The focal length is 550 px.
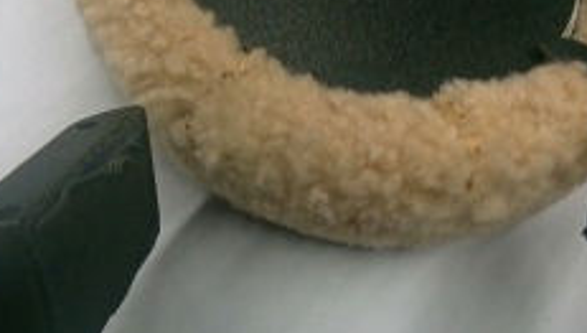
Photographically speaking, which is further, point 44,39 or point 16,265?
point 44,39

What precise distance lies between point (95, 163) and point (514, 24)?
0.080m

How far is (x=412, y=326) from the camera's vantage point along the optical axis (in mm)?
105

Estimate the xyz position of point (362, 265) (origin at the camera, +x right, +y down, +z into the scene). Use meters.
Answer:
(0.014, 0.020, 0.110)

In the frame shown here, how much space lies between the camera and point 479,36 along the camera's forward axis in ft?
0.338

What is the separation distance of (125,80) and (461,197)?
2.35 inches

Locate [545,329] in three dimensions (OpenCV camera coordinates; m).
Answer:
(0.050, 0.032, 0.105)

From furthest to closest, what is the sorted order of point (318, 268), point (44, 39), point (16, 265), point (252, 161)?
point (44, 39), point (318, 268), point (252, 161), point (16, 265)

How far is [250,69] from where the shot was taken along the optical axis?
9.5cm

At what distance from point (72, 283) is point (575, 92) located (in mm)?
86

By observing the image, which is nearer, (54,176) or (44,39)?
(54,176)

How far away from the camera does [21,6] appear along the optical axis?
0.457 ft

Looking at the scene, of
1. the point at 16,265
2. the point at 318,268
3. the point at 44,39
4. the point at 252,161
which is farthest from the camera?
the point at 44,39

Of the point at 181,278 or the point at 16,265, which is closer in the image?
the point at 16,265

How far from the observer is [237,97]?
9.2cm

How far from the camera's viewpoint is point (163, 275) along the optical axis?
4.24 inches

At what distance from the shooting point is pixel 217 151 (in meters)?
0.090

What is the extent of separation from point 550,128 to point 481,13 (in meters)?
0.028

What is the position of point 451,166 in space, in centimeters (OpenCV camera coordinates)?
(2.6, 0.0, 8.8)

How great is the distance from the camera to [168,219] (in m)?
0.113

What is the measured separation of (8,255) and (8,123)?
0.218ft

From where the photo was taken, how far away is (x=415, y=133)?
0.089 m
